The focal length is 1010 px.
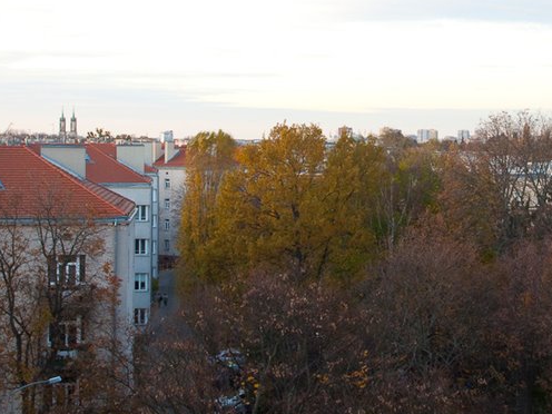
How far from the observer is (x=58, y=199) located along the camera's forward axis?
31.2 meters

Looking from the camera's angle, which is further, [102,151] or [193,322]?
[102,151]

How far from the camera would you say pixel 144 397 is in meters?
19.5

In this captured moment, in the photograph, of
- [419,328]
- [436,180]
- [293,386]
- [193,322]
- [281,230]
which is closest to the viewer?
[293,386]

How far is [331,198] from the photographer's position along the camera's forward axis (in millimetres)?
47347

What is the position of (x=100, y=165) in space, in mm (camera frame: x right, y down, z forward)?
(-9696, -2375, 57892)

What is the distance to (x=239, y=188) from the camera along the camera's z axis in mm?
47338

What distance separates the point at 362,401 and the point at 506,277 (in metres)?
17.2

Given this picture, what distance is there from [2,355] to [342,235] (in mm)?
21649

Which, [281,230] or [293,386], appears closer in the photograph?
[293,386]

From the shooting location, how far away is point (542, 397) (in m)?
38.4

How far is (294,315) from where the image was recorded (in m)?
25.5

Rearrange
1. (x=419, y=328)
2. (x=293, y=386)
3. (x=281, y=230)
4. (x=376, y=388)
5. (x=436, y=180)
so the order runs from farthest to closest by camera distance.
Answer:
1. (x=436, y=180)
2. (x=281, y=230)
3. (x=419, y=328)
4. (x=376, y=388)
5. (x=293, y=386)

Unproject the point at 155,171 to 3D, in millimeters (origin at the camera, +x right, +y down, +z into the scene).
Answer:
(-8800, -2627, 76004)

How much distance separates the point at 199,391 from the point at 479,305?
1783 centimetres

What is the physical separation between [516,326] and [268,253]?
1393 cm

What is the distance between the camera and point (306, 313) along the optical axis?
84.7 ft

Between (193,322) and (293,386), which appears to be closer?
(293,386)

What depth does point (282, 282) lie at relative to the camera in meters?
33.9

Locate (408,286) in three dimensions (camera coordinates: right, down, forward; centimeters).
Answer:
(458, 274, 3495)

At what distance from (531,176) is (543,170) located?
711mm

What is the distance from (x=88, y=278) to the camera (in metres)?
31.9

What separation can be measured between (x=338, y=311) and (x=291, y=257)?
16.1 metres
